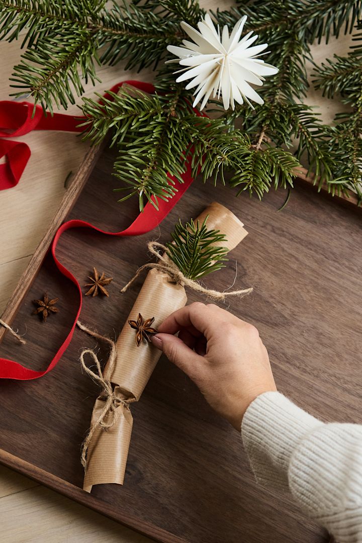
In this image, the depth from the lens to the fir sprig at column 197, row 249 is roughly sixty-one centimetres.
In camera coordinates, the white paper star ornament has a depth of fifty-nine centimetres.
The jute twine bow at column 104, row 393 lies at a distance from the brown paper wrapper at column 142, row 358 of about five centimetres.
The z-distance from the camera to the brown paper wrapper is sixty-two centimetres.
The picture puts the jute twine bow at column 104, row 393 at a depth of sixty-one centimetres.
